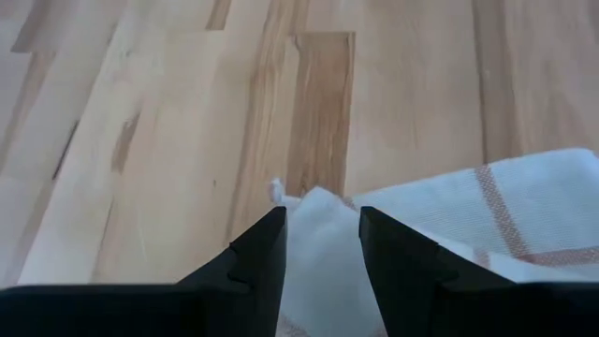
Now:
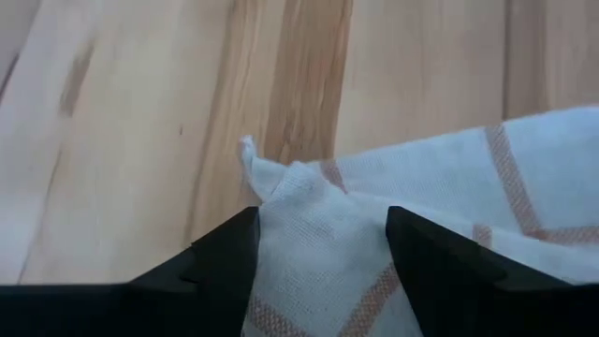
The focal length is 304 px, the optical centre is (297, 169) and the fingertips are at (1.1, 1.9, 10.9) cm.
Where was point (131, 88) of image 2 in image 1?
[171, 148]
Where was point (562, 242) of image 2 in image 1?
[548, 264]
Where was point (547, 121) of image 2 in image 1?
[526, 162]
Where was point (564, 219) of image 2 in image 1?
[548, 245]
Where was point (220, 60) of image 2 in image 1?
[245, 122]
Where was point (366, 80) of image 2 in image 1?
[368, 133]
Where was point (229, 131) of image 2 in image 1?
[255, 182]
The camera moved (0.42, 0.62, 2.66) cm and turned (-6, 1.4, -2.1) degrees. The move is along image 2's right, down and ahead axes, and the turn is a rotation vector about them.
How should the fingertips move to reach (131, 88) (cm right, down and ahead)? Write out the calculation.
In image 1: (171, 148)
Lens distortion: small
With the camera's turn undone = (171, 148) rotated by (6, -1.4, 2.1) degrees = (162, 110)
Disparity in x = 162 - 131 = 31 px
Pixels from centre = 162 - 297 = -135 px
Depth = (focal length * move right - pixels from centre * move ahead) / disparity = (304 * 0.42 - (-135) * 2.66) / 31 = (127.68 - (-359.1)) / 31 = 486.78 / 31 = 15.7 cm
Right of the camera = (x - centre x) * depth / focal length = (131 - 297) * 15.7 / 304 = -8.6 cm
Down from the camera = (y - centre y) * depth / focal length = (88 - 169) * 15.7 / 304 = -4.2 cm
From the fingertips = (right, down, depth) - fingertips = (-8.6, -4.2, 15.7) - (1.1, 1.9, 10.9) = (-9.7, -6.1, 4.8) cm
Between the fingers? no
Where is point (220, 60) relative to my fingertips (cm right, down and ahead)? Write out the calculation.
In image 1: (245, 122)
Lens distortion: small
With the camera's turn undone = (245, 122) rotated by (6, -1.4, 2.1) degrees = (238, 86)
Disparity in y = 86 - 60 = 26 px
Pixels from centre = 86 - 169 = -83 px
Depth = (focal length * move down - pixels from centre * move ahead) / disparity = (304 * 0.62 - (-83) * 2.66) / 26 = (188.48 - (-220.78)) / 26 = 409.26 / 26 = 15.7 cm
Right of the camera = (x - centre x) * depth / focal length = (220 - 297) * 15.7 / 304 = -4.0 cm
Down from the camera = (y - centre y) * depth / focal length = (60 - 169) * 15.7 / 304 = -5.6 cm
From the fingertips = (right, down, depth) - fingertips = (-4.0, -5.6, 15.7) - (1.1, 1.9, 10.9) = (-5.1, -7.5, 4.8) cm
Between the fingers? no
